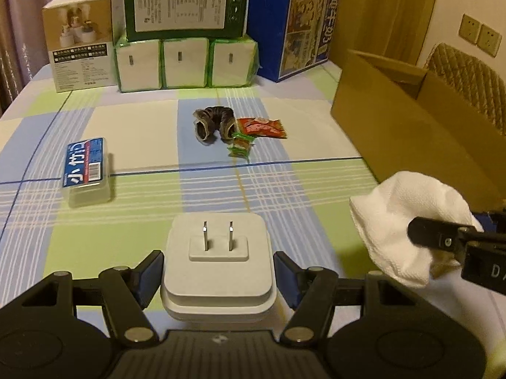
Should a person facing the camera turn right to look at the cardboard box at x=410, y=133?
A: yes
B: no
B: no
If the cloth at x=407, y=221 were shoved to the right across the picture, would it head toward the middle or the edge?
A: the middle
B: the edge
B: the edge
If I push the cardboard box at x=410, y=133 from its right side, will it move away from the centre or toward the centre of the photo?
A: away from the centre
B: toward the centre
B: toward the centre
